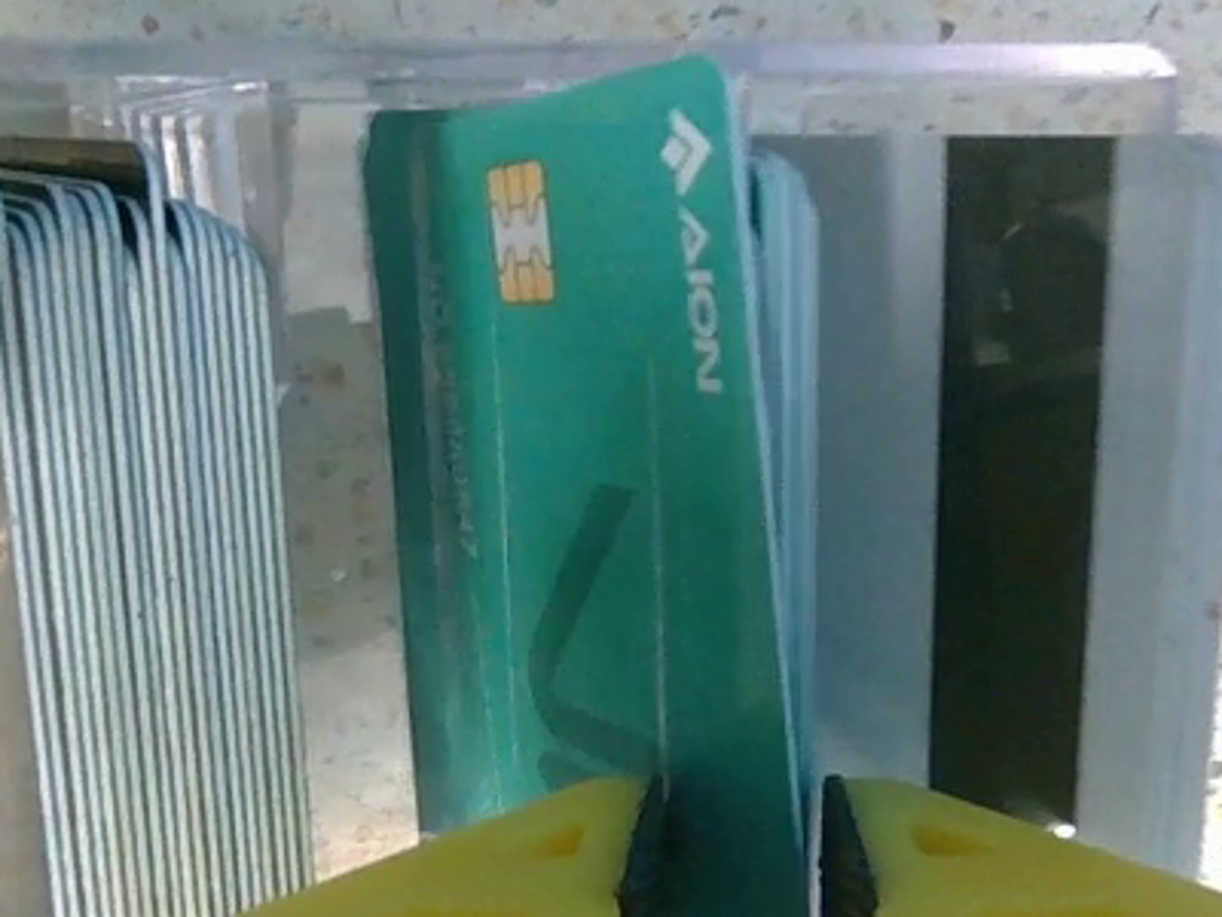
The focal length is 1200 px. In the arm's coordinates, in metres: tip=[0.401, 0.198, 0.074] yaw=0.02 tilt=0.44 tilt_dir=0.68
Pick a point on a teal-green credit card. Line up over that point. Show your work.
Teal-green credit card: pixel (557, 239)
Going straight down, the gripper lands at: (746, 835)
Error right in the picture ≈ -0.011 m
Error up in the picture ≈ 0.046 m
Picture right, in the arm's axes = (cos(yaw), sin(yaw)) = (cos(0.02), sin(0.02)) = (1.000, 0.020)
Picture up, in the arm's axes = (-sin(yaw), cos(yaw)) = (-0.020, 1.000)
Move = error right × picture right + error up × picture up = -0.011 × (1.000, 0.020) + 0.046 × (-0.020, 1.000) = (-0.012, 0.046) m
Target = tip + move = (0.401, 0.198) + (-0.012, 0.046) = (0.389, 0.244) m
Distance to move = √((-0.012)² + 0.046²) = 0.048 m
Lined up before moving (within 0.02 m)? 0.048 ≥ 0.02, so no
